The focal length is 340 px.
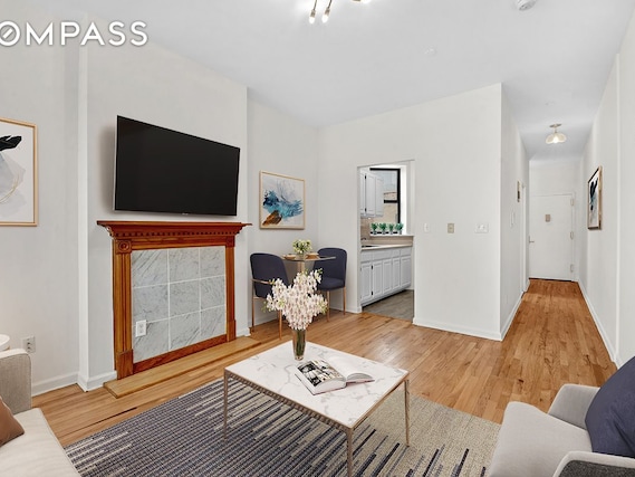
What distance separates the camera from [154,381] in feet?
8.10

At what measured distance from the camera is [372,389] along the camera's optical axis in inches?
63.4

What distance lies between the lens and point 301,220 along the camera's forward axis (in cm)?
464

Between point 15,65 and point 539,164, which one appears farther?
point 539,164

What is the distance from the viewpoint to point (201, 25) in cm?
249

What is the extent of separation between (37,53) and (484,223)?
4.14 meters

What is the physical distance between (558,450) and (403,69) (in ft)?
10.1

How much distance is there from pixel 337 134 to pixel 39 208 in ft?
11.8

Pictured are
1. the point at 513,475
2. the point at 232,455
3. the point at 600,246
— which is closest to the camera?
the point at 513,475

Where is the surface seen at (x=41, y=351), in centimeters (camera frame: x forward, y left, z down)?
(229, 195, 80)

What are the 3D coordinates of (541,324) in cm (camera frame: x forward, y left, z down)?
(423, -274, 105)

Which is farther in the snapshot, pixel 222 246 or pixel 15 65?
pixel 222 246

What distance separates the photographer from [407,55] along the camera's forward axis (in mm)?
2950

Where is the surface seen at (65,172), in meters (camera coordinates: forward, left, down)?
(2.37, 1.85, -0.48)

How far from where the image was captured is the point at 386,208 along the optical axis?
22.5 feet

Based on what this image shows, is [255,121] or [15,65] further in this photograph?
[255,121]

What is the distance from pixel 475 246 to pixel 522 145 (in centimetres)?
331

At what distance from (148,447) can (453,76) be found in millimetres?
3848

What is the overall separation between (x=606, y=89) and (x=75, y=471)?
16.7 ft

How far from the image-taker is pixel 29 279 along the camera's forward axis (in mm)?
2211

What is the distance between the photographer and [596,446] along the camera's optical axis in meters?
1.12

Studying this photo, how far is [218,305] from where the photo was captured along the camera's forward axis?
326 cm

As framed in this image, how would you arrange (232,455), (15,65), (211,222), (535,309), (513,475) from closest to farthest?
(513,475), (232,455), (15,65), (211,222), (535,309)
